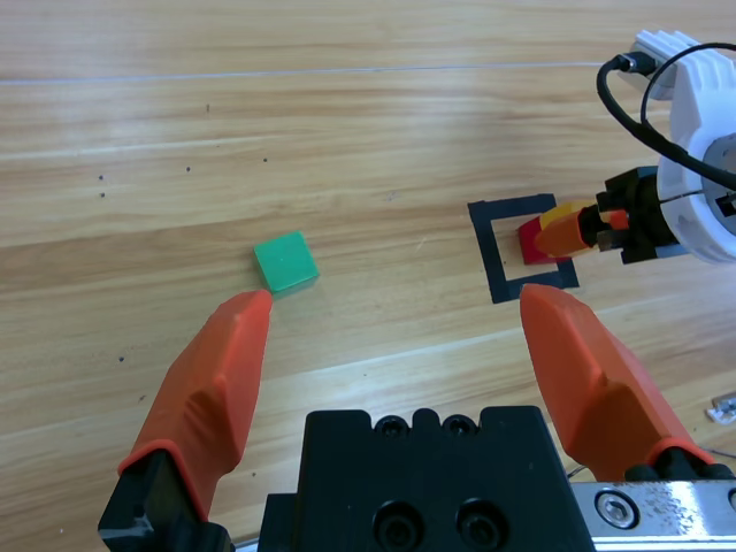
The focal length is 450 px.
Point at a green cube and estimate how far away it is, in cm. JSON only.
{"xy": [284, 262], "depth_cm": 35.4}
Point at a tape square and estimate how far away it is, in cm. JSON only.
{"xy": [496, 258], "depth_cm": 44.5}
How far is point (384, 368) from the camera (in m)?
0.395
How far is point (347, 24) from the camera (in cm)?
46.4
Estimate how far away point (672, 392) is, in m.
0.458
